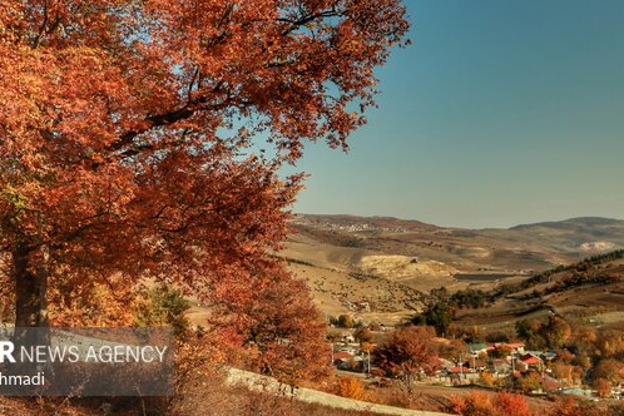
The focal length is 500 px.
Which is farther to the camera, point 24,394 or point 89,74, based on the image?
point 24,394

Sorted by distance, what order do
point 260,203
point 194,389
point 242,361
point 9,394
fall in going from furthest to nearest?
point 242,361
point 194,389
point 9,394
point 260,203

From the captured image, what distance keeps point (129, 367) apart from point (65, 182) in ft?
22.4

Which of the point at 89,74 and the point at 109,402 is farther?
the point at 109,402

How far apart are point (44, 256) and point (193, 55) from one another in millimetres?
4410

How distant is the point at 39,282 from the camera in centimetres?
1025

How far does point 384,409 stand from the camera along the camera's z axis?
3007 cm

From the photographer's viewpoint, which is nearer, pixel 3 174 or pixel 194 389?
pixel 3 174

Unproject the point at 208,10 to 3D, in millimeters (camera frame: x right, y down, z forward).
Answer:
(-1627, -3094, 7824)

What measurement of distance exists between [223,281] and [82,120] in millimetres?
3923

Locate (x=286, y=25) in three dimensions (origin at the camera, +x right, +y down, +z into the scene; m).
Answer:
(-0.43, -3.02, 8.34)

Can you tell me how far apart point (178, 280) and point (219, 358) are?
511cm

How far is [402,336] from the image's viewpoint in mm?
55015

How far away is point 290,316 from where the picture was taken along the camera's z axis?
114ft

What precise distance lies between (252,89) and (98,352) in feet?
34.0

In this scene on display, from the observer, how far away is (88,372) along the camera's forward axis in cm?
1180

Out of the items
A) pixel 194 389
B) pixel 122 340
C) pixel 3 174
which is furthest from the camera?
pixel 122 340

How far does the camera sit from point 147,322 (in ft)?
101

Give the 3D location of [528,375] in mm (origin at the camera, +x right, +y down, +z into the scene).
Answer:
(32100, 24951, 76881)

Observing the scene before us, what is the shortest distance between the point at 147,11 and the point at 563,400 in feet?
188

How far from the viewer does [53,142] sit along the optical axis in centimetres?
780

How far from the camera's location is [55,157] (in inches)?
301

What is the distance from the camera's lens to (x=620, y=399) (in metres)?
68.1
